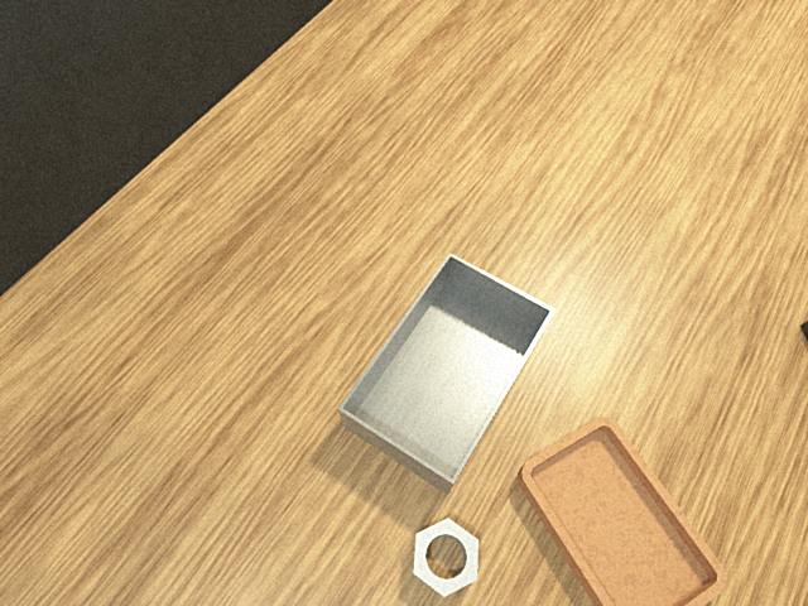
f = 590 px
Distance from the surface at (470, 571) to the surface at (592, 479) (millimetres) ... 70 mm
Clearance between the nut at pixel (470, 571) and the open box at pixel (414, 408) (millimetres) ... 11 mm
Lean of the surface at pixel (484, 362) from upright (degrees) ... 90°
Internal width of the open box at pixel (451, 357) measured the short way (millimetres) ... 54 mm
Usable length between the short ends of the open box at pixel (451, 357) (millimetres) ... 91 mm
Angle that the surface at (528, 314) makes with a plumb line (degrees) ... 0°
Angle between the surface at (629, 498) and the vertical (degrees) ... 90°
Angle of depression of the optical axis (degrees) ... 63°
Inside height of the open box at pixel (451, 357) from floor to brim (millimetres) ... 27 mm
